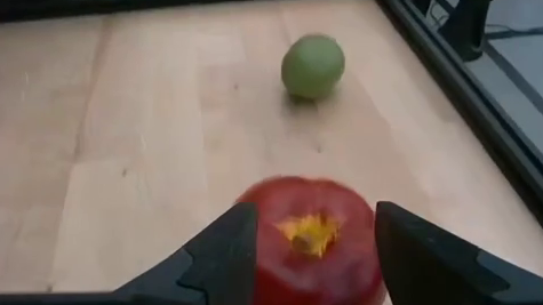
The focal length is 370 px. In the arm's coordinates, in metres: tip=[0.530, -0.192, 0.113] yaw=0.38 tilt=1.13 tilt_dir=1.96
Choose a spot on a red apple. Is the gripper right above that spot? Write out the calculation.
Red apple: pixel (320, 289)
Going straight down, the gripper lands at: (313, 266)
Gap right in the picture ≈ 0.002 m
Gap up in the picture ≈ -0.007 m
Picture right, in the arm's axes = (cos(yaw), sin(yaw)) = (cos(0.38), sin(0.38)) = (0.929, 0.371)
Picture up, in the arm's axes = (-sin(yaw), cos(yaw)) = (-0.371, 0.929)
Move = gap right · picture right + gap up · picture up = 0.002 · (0.929, 0.371) + (-0.007) · (-0.371, 0.929) = (0.004, -0.006) m
Goal = tip + move = (0.530, -0.192) + (0.004, -0.006) = (0.534, -0.198) m
Length of the move = √(0.004² + (-0.006)²) = 0.007 m
Lined up (within 0.02 m)? 0.007 < 0.02, so yes
